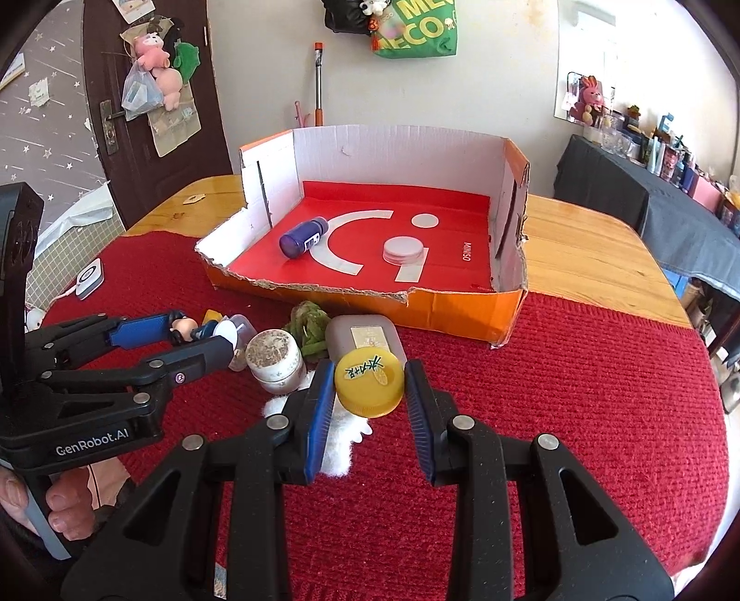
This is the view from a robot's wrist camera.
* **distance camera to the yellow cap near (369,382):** 11.1 cm.
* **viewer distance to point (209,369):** 12.6 cm.
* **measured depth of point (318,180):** 37.0 cm.
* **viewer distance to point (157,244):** 34.9 cm.
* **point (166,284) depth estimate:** 27.5 cm.
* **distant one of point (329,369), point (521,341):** Point (521,341).
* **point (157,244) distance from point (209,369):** 34.9 cm.
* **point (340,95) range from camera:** 109.2 cm.
